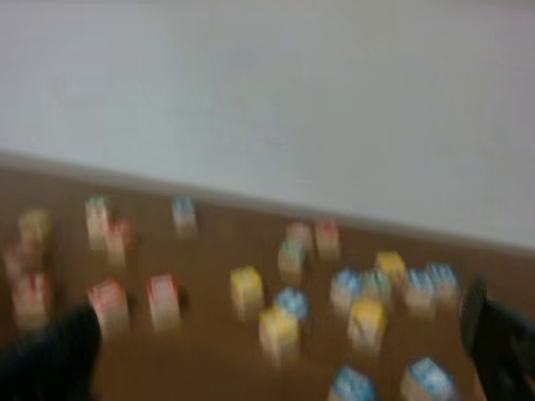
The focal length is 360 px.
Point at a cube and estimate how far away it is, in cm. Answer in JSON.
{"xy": [428, 383], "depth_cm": 31.8}
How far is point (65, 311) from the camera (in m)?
0.412
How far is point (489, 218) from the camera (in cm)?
59.1
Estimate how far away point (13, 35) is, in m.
0.711
